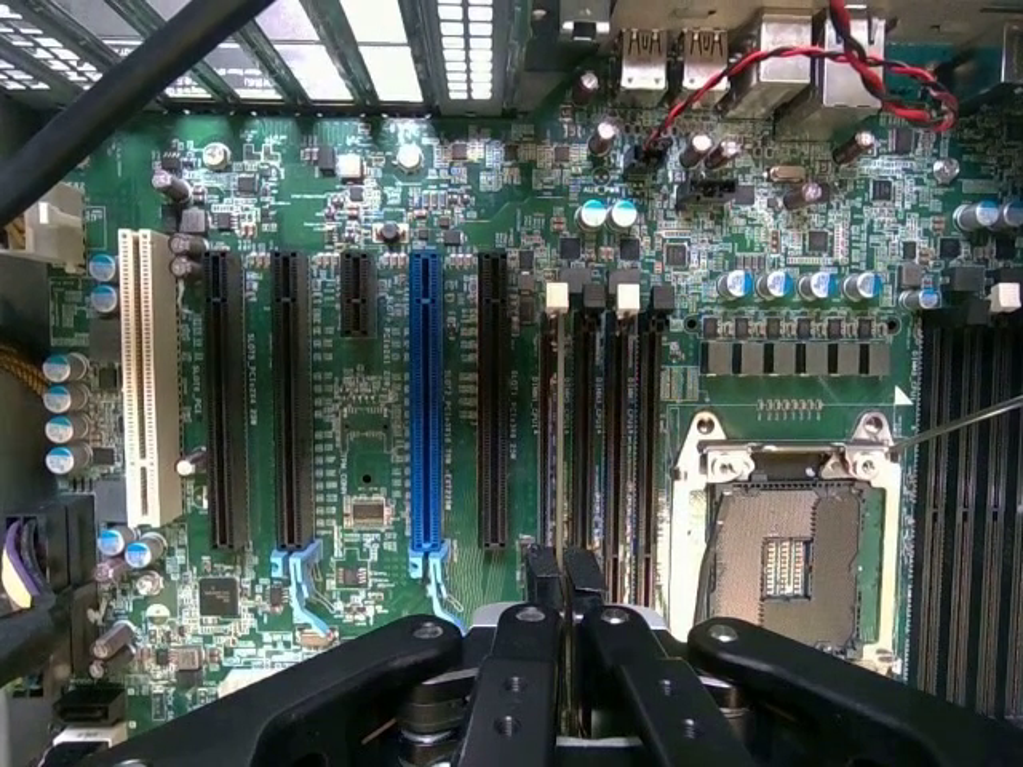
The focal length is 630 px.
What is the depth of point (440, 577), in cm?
19.0
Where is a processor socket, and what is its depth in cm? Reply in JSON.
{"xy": [790, 553], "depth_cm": 20.4}
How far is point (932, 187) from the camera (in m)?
0.201
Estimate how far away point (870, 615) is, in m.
0.208
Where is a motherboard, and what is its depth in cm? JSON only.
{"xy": [366, 416], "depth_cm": 19.8}
